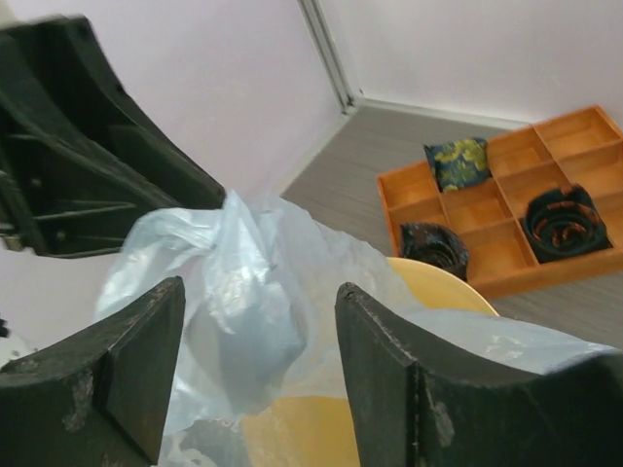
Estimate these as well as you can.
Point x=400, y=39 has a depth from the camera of 83.3 cm.
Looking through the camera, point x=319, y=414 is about 38.2 cm away.
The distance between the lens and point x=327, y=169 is 90.8 cm.
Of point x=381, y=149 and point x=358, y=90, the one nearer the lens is point x=381, y=149.
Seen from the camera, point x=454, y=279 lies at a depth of 37.9 cm.
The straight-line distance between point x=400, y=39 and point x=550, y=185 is 38.9 cm.
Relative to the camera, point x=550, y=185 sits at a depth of 67.6 cm.
